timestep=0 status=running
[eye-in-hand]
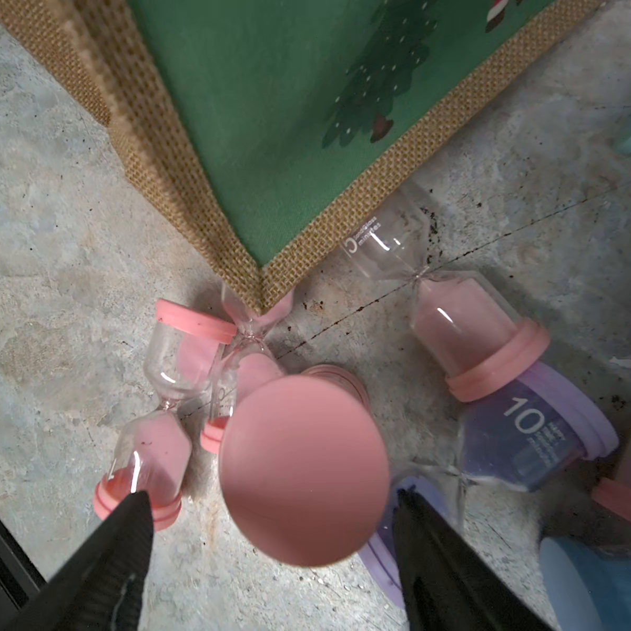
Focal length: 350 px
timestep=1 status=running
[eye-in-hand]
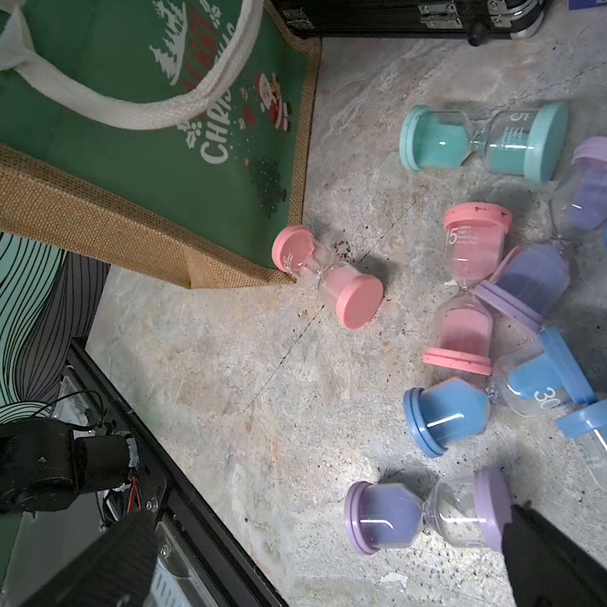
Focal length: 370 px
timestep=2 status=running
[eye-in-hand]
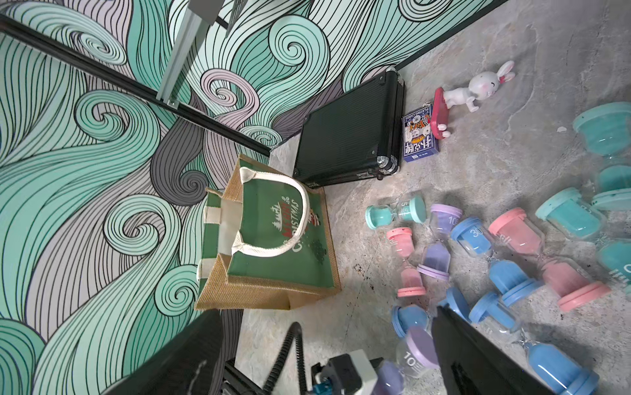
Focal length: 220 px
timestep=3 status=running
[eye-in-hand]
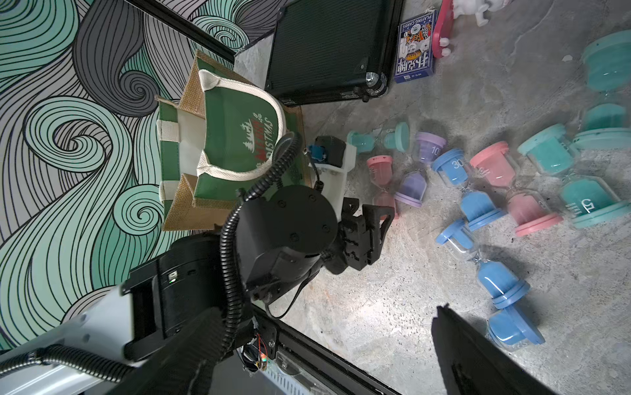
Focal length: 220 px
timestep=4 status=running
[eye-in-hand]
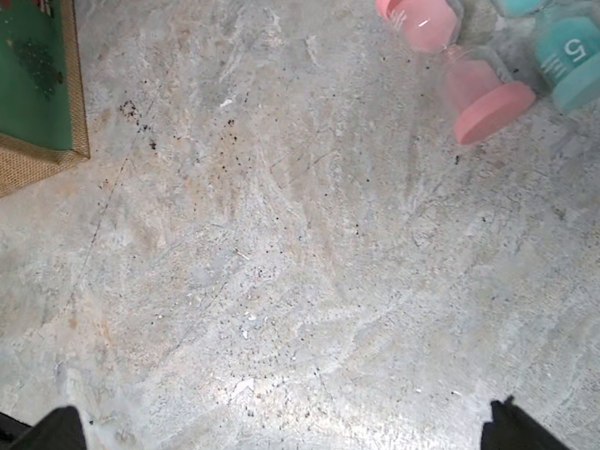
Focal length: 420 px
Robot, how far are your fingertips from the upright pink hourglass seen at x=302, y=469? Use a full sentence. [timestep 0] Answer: The straight-line distance between the gripper tips and the upright pink hourglass seen at x=302, y=469 is 0.017 meters.
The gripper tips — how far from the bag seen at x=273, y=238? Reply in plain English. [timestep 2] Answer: Straight-line range from the fingertips to the bag seen at x=273, y=238: 0.322 meters.
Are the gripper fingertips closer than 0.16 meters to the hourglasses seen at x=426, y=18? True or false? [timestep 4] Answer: False
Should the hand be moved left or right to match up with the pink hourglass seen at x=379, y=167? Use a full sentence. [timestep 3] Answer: To line up with the pink hourglass seen at x=379, y=167, the gripper must shift right.
